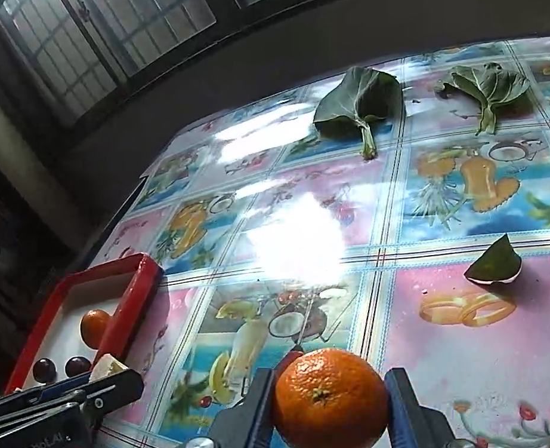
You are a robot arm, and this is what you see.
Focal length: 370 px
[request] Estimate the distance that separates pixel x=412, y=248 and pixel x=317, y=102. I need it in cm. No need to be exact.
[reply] 31 centimeters
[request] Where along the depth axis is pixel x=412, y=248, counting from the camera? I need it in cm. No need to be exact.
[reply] 22 centimeters
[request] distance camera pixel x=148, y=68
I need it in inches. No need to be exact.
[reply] 59 inches
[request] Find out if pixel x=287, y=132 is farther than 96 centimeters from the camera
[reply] No
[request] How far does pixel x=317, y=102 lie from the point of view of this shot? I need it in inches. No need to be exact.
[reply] 18 inches
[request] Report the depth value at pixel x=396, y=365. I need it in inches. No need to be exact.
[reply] 6 inches
